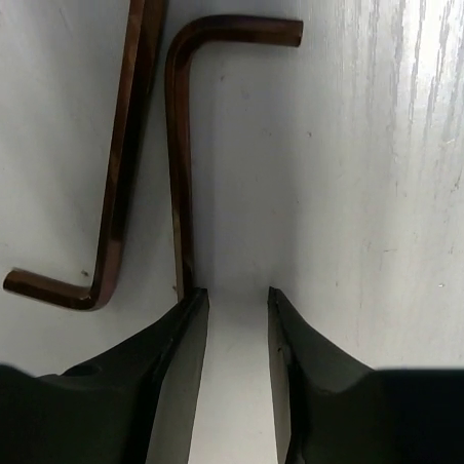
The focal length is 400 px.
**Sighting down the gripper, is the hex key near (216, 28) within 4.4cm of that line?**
No.

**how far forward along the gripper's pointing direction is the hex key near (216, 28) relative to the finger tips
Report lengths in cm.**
The approach-axis offset between the TCP and the hex key near (216, 28) is 2.4cm.

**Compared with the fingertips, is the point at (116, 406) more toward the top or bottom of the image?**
The point at (116, 406) is nearer the bottom of the image than the fingertips.

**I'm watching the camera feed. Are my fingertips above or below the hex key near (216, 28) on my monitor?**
In the photo, the fingertips are below the hex key near (216, 28).

